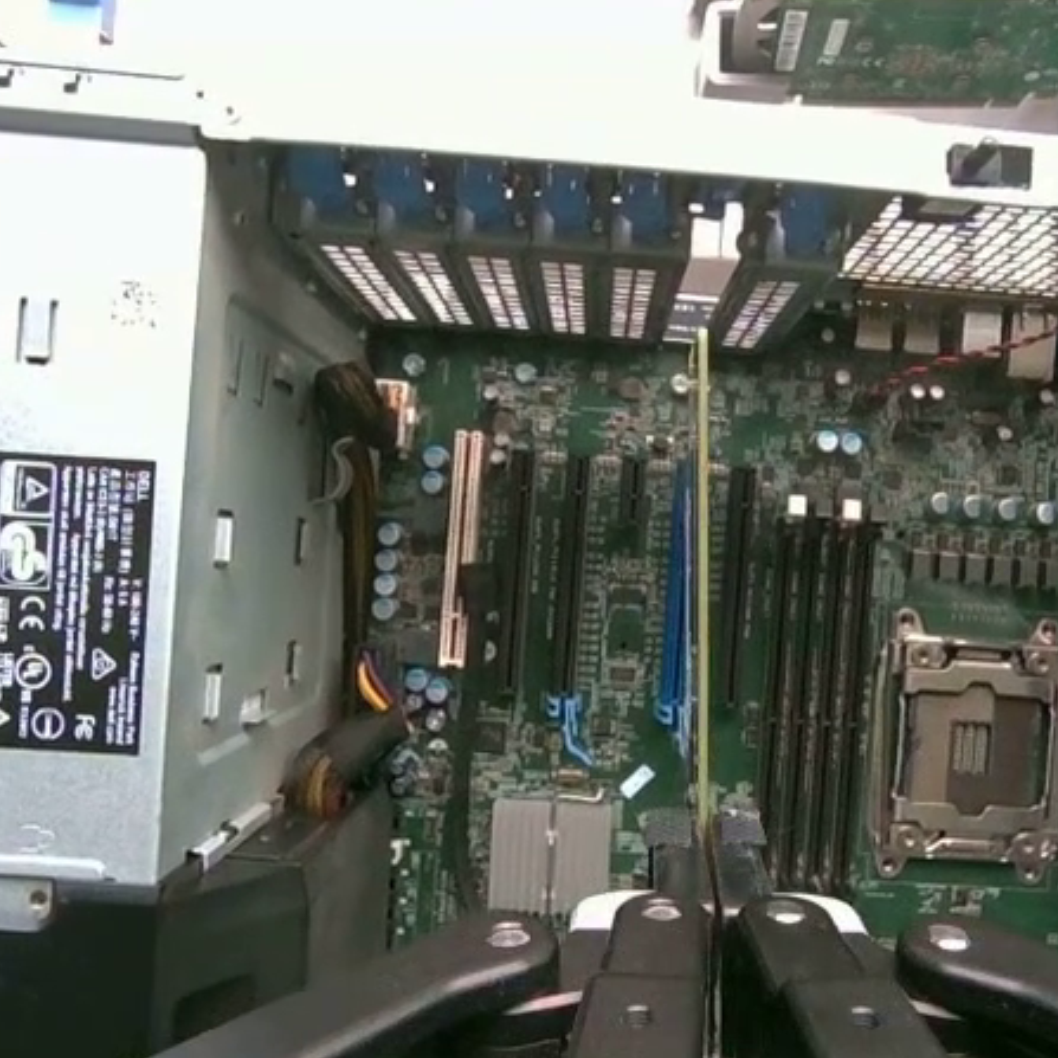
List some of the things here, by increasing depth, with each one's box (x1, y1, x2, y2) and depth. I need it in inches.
1. blue plastic part: [284, 147, 355, 220]; 9.1 in
2. blue plastic part: [454, 161, 511, 234]; 9.1 in
3. blue plastic part: [372, 151, 440, 227]; 9.1 in
4. blue plastic part: [779, 187, 833, 260]; 9.2 in
5. blue plastic part: [540, 166, 592, 239]; 9.2 in
6. blue plastic part: [618, 173, 672, 246]; 9.3 in
7. blue plastic part: [691, 182, 743, 220]; 9.5 in
8. blue plastic part: [544, 693, 594, 767]; 13.2 in
9. blue plastic part: [656, 464, 693, 757]; 13.5 in

